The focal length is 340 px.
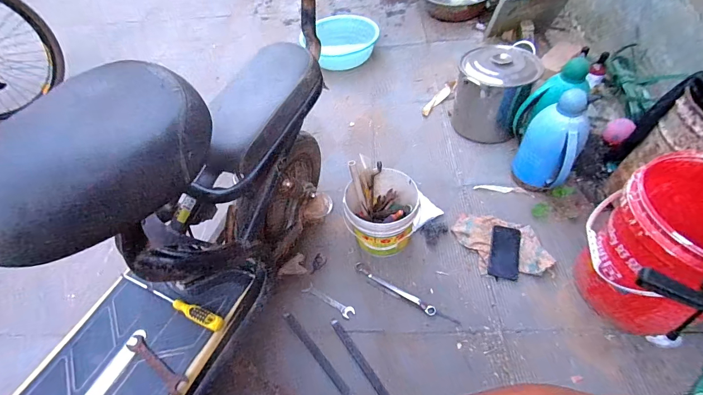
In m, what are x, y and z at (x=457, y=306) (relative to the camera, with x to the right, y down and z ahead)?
(0.281, 0.288, 0.914)

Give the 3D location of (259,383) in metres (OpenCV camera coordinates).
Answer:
(-0.208, 0.419, 0.774)

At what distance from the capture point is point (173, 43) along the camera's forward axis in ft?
6.729

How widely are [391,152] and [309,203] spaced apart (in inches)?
20.27

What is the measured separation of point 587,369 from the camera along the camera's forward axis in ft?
2.617

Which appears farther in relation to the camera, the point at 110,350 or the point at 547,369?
the point at 547,369

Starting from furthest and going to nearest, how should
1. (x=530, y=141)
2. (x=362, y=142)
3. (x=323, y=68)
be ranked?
(x=323, y=68) → (x=362, y=142) → (x=530, y=141)

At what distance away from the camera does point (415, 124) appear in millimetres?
1423

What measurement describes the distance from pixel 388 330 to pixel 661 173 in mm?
762

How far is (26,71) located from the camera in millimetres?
1533

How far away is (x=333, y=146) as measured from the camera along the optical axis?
4.490ft

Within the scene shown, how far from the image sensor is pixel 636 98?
1386mm

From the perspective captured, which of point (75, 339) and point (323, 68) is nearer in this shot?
point (75, 339)

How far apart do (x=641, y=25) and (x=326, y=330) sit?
1.913m

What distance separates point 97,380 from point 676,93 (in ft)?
4.677

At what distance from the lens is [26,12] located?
146.2 cm

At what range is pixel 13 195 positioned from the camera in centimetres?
34.4

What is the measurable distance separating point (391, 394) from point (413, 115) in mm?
1056

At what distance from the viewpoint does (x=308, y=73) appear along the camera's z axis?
700mm

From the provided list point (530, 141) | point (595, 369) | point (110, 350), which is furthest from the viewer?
point (530, 141)

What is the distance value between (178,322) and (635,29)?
2174mm

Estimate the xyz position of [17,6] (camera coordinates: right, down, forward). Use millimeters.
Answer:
(-1405, -802, 1441)

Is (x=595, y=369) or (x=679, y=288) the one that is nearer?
(x=679, y=288)
